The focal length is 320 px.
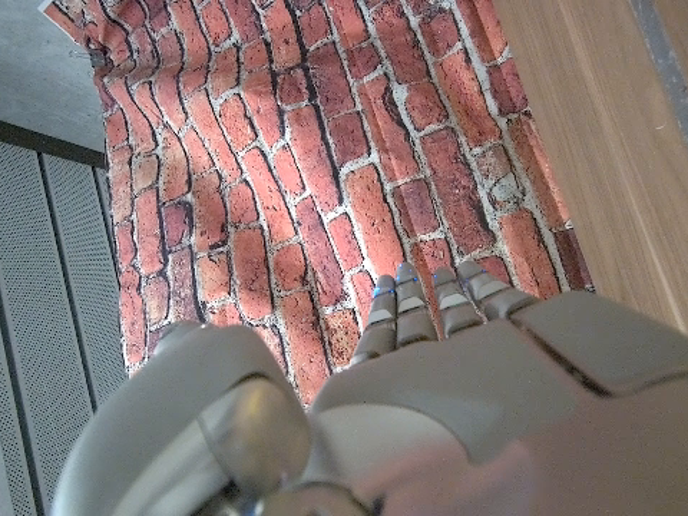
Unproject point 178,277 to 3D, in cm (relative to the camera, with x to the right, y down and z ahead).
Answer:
(-31.4, 3.5, 62.7)

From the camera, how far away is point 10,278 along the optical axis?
1.113 metres

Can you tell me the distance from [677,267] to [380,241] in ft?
1.098

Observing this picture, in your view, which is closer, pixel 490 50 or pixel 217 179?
pixel 490 50

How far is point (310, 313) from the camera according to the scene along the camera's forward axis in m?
0.565

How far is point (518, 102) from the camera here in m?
0.512

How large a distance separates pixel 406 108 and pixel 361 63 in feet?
0.414

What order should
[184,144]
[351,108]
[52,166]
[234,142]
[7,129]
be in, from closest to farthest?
[351,108] → [234,142] → [184,144] → [7,129] → [52,166]

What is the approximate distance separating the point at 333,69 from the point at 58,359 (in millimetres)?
1293

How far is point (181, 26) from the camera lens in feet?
2.569

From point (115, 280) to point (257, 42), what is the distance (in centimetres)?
116.1

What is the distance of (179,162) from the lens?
0.733 meters

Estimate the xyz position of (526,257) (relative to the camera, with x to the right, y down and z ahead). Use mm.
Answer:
(272, -1, 459)

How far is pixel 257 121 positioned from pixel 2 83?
1069 millimetres

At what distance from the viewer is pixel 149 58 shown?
2.682ft

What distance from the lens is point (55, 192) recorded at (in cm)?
131.2

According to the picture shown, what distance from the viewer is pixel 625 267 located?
0.356 m

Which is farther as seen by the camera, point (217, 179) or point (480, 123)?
point (217, 179)

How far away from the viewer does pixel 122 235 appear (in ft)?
2.331

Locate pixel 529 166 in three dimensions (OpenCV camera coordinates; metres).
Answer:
(0.293, -0.131, 0.489)

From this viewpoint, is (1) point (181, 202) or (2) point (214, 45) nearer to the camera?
(1) point (181, 202)

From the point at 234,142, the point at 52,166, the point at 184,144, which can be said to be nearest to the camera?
the point at 234,142

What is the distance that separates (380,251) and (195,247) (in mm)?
369
